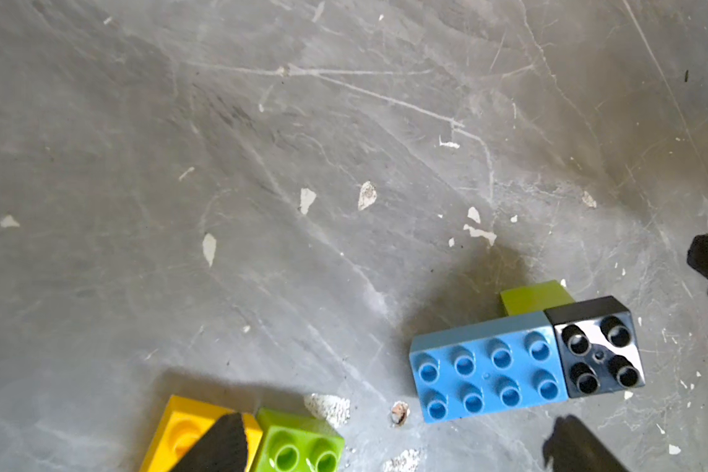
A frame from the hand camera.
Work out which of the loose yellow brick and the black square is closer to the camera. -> The loose yellow brick.
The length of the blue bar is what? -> 2.4 inches.
